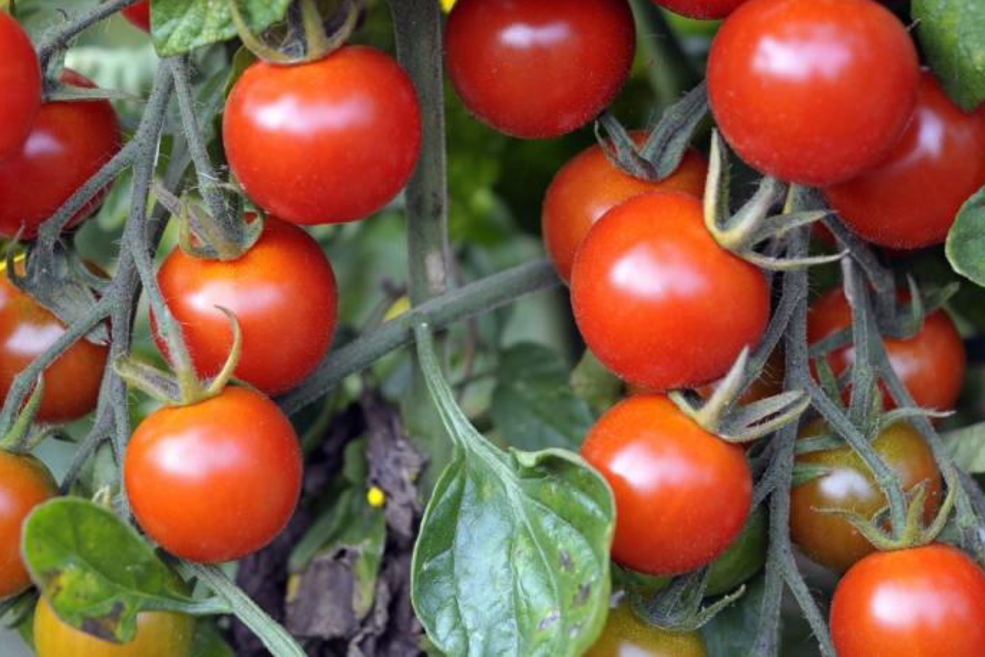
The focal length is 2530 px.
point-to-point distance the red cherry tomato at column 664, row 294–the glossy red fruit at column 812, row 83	41 millimeters
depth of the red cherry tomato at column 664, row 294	394 millimeters
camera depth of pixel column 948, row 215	415 millimeters
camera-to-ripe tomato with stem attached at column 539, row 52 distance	410 millimeters
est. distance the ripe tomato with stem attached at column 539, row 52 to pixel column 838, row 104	53 millimeters
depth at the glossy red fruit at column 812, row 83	380 millimeters
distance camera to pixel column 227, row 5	384 millimeters
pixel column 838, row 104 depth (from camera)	381 millimeters
